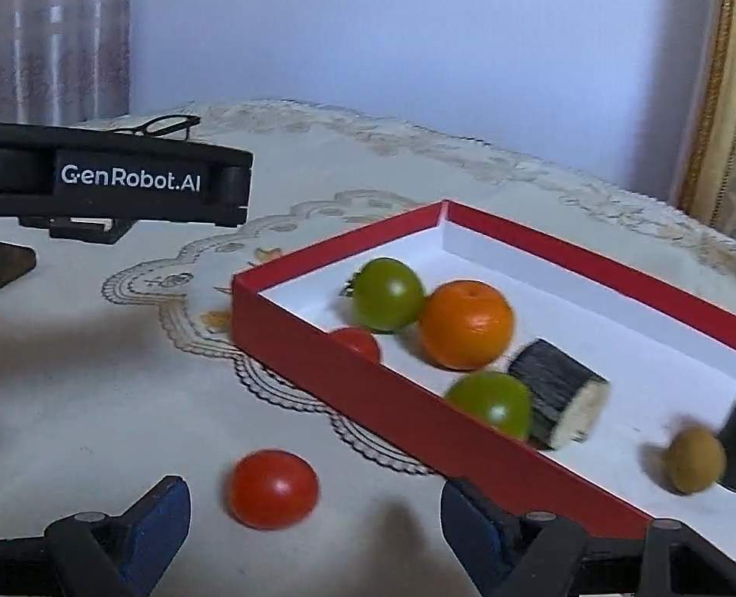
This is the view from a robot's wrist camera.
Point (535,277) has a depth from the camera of 35.0 cm.
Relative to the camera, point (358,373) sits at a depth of 20.7 cm.
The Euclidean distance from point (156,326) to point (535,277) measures 22.4 cm.
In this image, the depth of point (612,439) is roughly 23.0 cm.
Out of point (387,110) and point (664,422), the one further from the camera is point (387,110).
